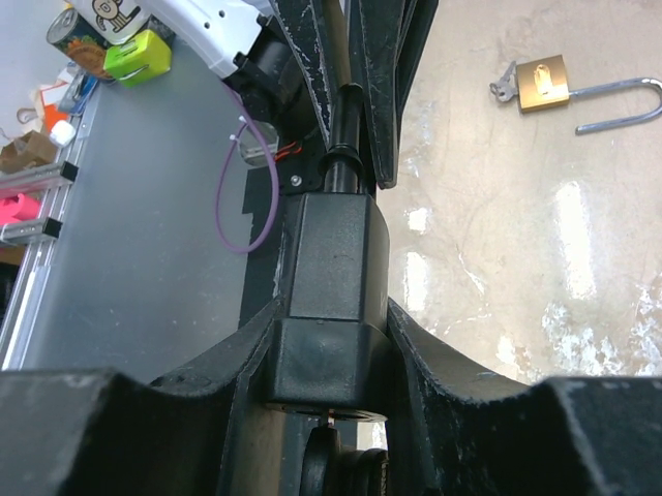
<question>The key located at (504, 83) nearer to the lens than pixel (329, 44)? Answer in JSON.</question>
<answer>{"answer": false}</answer>
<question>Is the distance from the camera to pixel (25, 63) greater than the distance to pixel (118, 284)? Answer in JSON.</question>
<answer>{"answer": true}</answer>
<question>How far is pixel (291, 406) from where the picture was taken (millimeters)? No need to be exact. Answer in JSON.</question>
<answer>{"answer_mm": 78}</answer>
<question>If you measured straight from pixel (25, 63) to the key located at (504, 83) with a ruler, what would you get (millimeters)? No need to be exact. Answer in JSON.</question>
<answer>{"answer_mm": 2832}</answer>
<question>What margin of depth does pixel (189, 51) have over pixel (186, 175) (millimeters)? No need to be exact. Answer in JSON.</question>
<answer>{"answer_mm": 102}</answer>
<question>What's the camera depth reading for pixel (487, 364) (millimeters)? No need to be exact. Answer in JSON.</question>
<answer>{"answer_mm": 366}</answer>
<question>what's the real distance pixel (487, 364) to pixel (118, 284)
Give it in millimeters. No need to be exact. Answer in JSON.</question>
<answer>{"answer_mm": 508}</answer>
